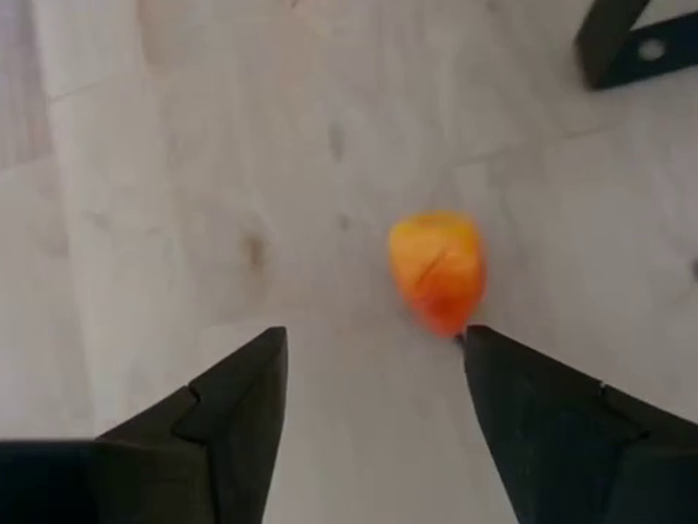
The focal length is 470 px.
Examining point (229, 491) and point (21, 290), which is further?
point (21, 290)

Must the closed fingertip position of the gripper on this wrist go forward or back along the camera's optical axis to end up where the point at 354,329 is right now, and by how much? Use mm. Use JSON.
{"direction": "forward", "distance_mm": 37}

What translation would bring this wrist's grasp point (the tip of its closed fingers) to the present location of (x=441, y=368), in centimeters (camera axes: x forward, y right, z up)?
(3.1, 2.2, -1.3)

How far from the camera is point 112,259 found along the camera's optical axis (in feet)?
0.541

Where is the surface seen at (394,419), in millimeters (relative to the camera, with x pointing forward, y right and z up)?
(142, 14, -48)

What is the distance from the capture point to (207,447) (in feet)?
0.185

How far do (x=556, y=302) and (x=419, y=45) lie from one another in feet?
0.292

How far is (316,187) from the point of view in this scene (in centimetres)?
15.2

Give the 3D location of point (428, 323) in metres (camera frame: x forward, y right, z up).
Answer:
(0.127, 0.021, -0.017)

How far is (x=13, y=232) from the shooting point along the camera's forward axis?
6.87 inches

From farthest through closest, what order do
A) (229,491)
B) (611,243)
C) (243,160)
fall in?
(243,160), (611,243), (229,491)

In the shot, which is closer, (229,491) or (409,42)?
(229,491)

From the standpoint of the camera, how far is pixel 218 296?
15.6cm

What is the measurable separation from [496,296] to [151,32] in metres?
0.152

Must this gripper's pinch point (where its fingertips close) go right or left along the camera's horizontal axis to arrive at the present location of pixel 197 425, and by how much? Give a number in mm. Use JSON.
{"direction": "left", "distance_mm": 26}

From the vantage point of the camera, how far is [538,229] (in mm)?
140

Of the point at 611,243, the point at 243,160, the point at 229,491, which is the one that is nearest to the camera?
the point at 229,491

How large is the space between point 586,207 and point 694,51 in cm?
5.1

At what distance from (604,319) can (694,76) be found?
0.238 feet

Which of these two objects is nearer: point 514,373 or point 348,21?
point 514,373

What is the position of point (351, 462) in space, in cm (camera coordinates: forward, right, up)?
(14.3, 0.0, -6.1)

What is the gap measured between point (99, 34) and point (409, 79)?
0.392 feet

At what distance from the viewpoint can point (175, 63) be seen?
166 mm

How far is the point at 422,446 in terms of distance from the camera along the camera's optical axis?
0.459 ft

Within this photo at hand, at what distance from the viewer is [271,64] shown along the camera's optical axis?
159 mm

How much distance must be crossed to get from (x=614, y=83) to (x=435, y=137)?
5.2 centimetres

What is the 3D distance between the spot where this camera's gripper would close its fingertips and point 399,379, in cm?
3.8
